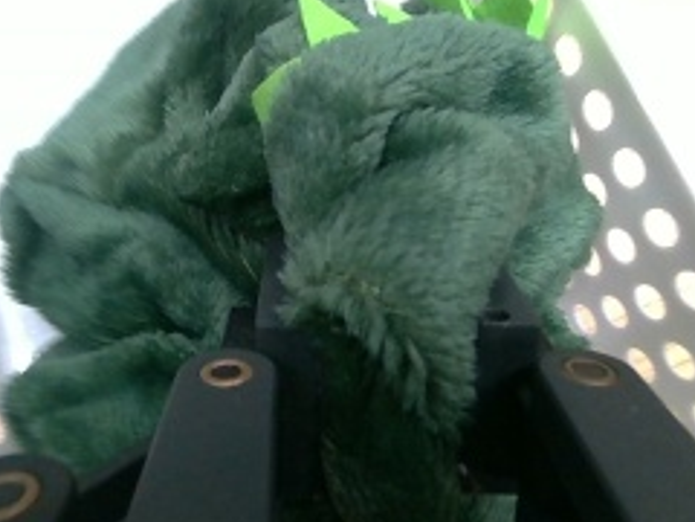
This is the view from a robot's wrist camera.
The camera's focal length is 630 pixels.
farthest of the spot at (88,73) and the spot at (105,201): The spot at (88,73).
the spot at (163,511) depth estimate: 5 cm.
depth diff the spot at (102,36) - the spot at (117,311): 8 cm.
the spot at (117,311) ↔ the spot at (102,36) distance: 12 cm.
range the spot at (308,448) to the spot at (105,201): 7 cm.
